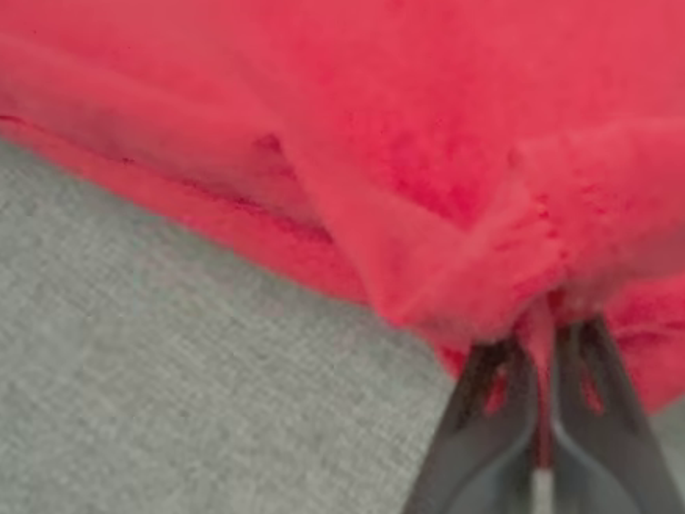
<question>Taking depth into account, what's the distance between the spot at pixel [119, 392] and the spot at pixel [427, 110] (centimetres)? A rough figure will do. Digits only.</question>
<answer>9</answer>
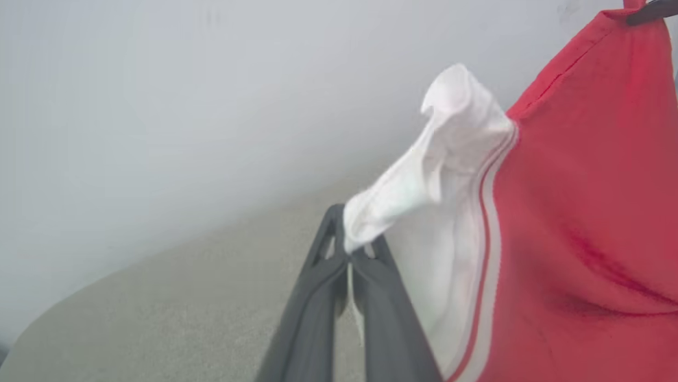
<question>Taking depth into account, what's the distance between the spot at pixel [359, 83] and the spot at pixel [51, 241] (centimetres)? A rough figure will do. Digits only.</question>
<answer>61</answer>
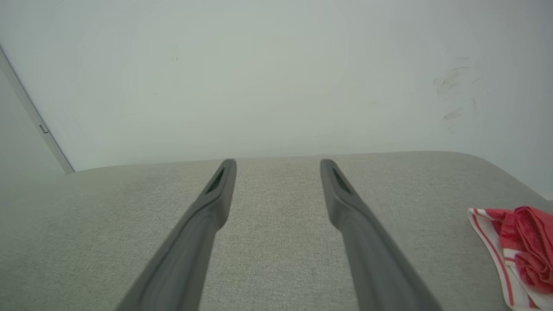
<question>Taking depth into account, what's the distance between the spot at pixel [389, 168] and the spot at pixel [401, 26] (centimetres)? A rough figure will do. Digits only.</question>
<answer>35</answer>
